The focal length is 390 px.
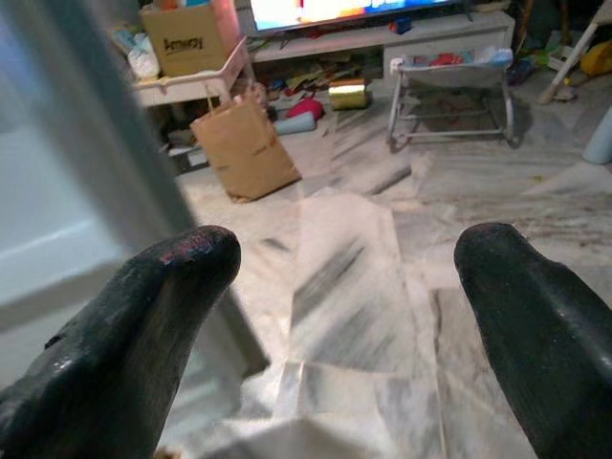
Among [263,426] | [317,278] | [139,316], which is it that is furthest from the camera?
[317,278]

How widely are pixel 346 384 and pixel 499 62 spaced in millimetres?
1055

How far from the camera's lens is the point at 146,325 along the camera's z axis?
6.4 cm

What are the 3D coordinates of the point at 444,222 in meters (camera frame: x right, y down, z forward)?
(0.415, -0.012, 1.172)

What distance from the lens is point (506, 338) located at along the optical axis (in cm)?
8.0

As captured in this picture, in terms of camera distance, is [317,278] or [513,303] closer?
[513,303]

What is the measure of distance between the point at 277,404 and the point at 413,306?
0.400 m

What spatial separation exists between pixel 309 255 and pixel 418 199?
0.414 meters

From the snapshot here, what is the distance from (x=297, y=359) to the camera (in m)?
0.918

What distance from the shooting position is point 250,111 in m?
1.280

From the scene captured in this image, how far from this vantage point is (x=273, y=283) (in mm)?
1105

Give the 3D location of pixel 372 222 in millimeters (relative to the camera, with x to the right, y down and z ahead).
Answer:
(207, -13, 1224)

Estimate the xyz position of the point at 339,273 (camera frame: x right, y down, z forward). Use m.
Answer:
(0.093, 0.133, 1.087)

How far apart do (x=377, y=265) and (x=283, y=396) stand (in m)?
0.431

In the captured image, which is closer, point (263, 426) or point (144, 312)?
point (144, 312)

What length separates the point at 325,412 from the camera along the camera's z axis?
81.9cm

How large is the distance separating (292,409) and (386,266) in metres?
0.453

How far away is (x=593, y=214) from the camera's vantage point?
3.621 ft

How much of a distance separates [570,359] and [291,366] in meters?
0.902

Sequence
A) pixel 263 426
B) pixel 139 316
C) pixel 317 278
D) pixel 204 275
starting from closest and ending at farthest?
pixel 139 316, pixel 204 275, pixel 263 426, pixel 317 278

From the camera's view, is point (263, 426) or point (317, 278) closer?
point (263, 426)

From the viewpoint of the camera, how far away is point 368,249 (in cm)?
114.1

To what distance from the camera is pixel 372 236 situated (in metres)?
1.176
